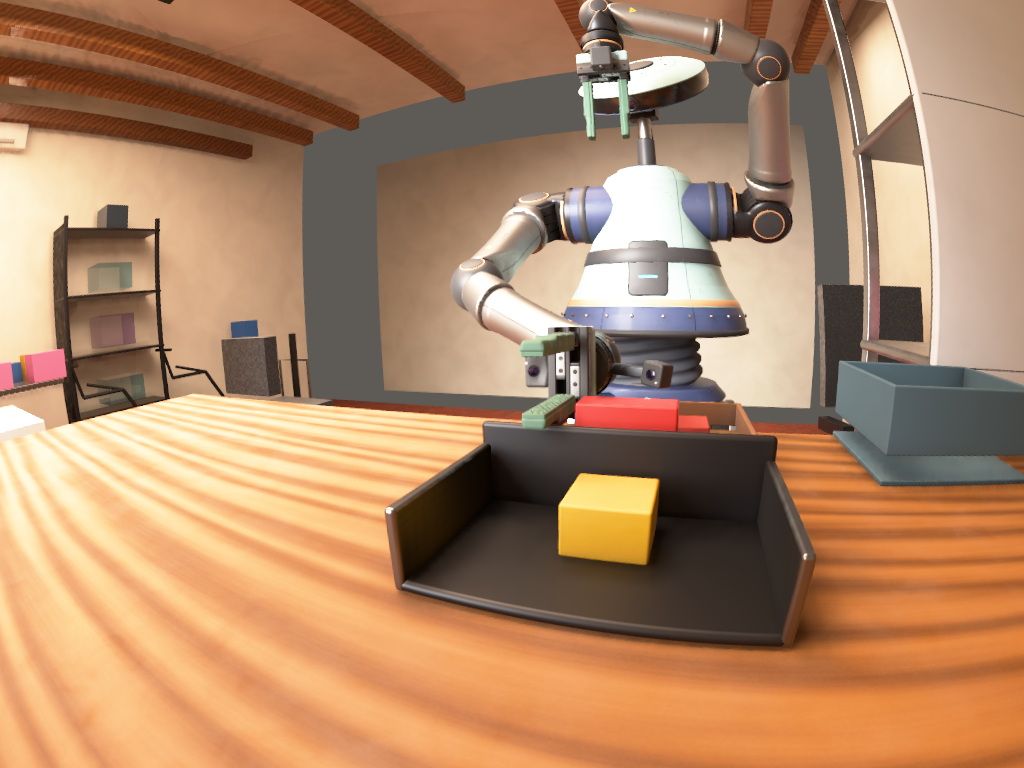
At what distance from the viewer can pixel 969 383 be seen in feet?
1.33

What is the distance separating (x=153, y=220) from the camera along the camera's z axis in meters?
2.88

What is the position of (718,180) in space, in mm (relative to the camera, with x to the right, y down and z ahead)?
(2142, -2111, 4344)

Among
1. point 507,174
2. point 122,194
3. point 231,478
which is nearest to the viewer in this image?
point 231,478

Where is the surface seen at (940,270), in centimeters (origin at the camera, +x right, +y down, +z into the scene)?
(59.2, -15.7, 46.1)

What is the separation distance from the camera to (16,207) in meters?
1.76

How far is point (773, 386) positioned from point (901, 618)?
197.27 inches

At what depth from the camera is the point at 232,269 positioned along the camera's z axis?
3.71 meters

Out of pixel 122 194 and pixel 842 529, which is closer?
pixel 842 529

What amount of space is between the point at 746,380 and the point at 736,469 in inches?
191.98

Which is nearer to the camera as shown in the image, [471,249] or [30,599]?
[30,599]

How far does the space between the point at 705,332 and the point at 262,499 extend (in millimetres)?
717

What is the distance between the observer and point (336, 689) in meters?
0.17

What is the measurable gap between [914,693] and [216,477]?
58.0cm

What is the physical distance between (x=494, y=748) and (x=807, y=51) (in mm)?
3627

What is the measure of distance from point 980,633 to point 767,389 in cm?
501.9

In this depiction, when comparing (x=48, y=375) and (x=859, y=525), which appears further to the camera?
(x=48, y=375)

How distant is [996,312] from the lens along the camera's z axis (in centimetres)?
43.0

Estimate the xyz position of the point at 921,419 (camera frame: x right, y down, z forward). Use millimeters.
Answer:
(370, 32, 321)

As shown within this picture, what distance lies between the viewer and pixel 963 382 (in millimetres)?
421

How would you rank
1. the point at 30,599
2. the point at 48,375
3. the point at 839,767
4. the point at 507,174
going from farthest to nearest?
the point at 507,174 → the point at 48,375 → the point at 30,599 → the point at 839,767

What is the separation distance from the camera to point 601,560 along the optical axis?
0.896 ft

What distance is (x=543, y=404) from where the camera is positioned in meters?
0.37
